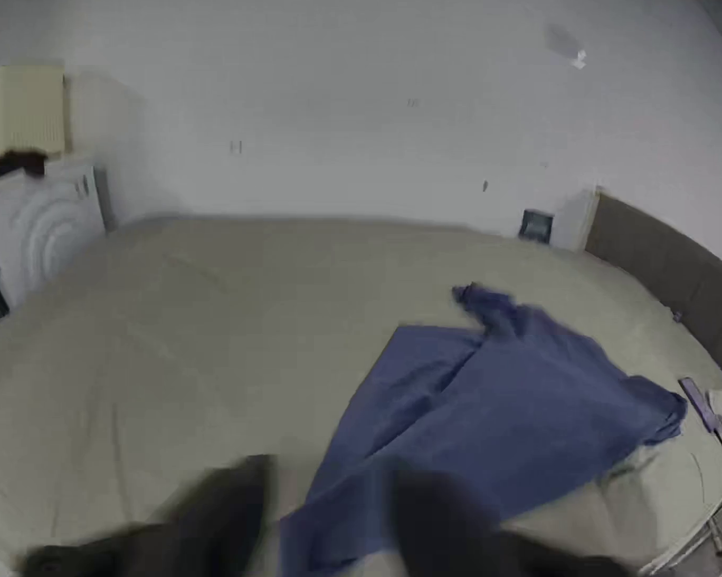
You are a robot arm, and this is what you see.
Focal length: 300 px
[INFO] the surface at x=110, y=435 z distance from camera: 22.4 cm
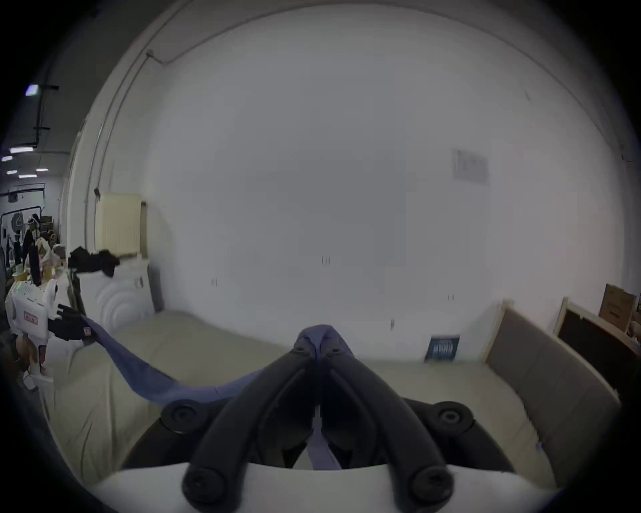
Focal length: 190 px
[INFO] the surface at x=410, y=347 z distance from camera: 79.7 cm
